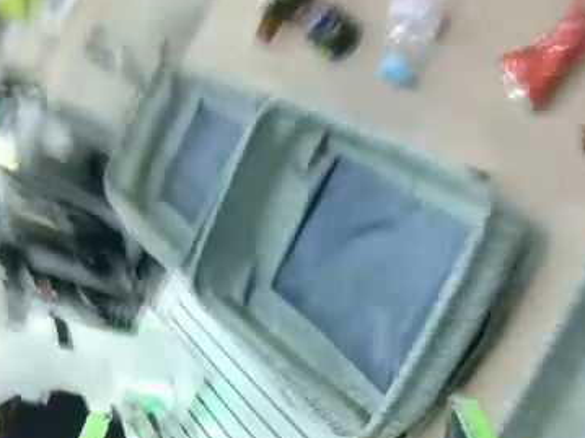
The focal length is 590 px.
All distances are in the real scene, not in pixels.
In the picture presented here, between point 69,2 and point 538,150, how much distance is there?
242.0 cm

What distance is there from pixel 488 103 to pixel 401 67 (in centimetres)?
10.1

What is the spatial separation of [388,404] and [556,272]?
168 millimetres

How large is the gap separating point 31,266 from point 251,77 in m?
1.616

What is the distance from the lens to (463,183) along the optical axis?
401 mm

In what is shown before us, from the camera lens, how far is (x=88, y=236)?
7.219 ft

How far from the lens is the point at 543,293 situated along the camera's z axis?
1.411 feet

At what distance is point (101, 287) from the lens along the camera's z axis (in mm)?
2221

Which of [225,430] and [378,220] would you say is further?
[225,430]

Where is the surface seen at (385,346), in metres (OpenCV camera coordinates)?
(0.083, 0.112, 0.509)

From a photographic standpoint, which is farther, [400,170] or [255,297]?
[255,297]

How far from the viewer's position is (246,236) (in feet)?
2.062

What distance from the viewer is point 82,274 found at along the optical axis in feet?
7.104

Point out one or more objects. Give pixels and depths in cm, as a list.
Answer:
- red can (564, 43): 44.5 cm

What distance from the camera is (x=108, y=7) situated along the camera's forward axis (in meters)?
2.127

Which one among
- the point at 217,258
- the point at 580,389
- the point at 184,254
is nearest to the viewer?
the point at 580,389

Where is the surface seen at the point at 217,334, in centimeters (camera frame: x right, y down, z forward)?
(-11.7, 18.0, 90.0)

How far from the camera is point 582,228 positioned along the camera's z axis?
0.425 metres
